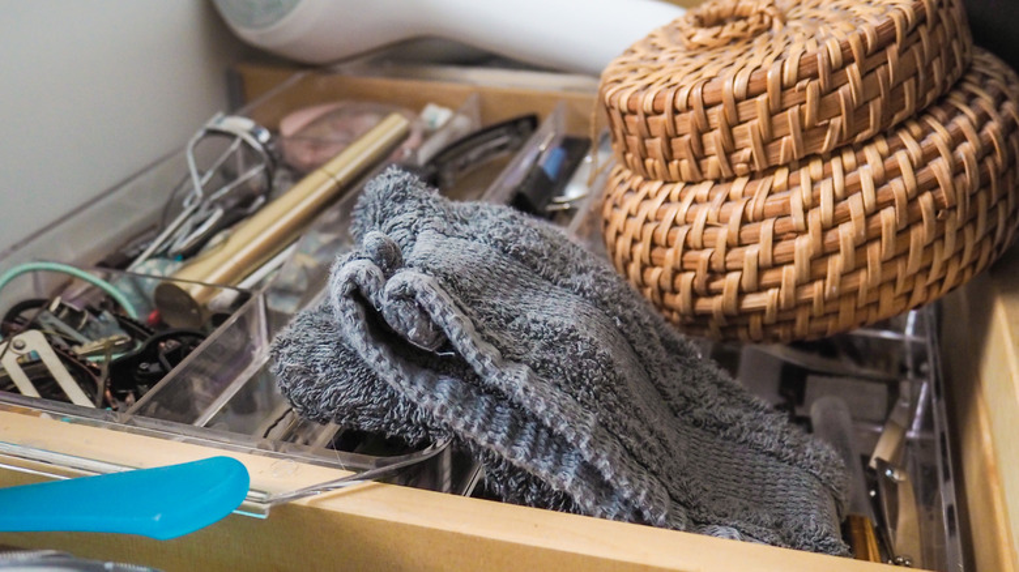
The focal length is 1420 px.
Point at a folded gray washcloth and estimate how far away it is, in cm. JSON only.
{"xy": [548, 376], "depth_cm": 44.5}
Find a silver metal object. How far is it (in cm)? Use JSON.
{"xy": [220, 197], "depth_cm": 63.6}
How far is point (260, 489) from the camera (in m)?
0.440
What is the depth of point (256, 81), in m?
0.764
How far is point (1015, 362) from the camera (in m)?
0.475
